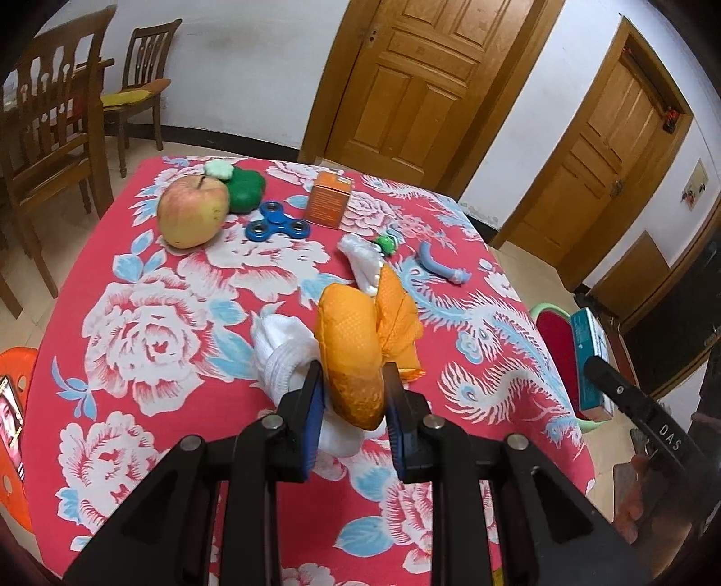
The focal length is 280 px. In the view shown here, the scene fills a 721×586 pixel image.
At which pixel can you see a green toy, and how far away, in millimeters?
(246, 189), 281 millimeters

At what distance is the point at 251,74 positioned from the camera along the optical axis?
3.544 feet

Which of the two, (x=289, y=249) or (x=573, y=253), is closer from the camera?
(x=289, y=249)

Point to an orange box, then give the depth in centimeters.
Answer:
[329, 199], 29.0 centimeters

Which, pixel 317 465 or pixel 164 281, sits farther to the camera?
pixel 164 281

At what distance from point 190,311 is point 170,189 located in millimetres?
110

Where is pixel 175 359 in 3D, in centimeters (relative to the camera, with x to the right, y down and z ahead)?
(-13.3, 4.5, 16.9)

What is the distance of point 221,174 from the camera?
10.56 inches

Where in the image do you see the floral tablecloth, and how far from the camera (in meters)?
[149, 325], 0.176 meters

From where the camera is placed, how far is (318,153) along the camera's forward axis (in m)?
1.57

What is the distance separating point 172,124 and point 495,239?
2.33 meters

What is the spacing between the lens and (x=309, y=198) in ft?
0.95

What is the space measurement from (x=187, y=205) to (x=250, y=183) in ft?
0.38

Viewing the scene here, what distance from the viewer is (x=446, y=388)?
226mm

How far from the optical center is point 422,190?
484 millimetres

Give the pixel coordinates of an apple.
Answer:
(192, 210)

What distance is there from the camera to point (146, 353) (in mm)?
162

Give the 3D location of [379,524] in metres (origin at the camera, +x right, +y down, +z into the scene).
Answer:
(0.015, 0.151, 0.139)

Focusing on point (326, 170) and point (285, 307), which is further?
point (326, 170)

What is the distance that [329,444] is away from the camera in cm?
12.0

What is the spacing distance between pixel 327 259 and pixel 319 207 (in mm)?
65

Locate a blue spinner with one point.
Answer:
[277,223]

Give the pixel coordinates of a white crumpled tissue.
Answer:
[282, 352]
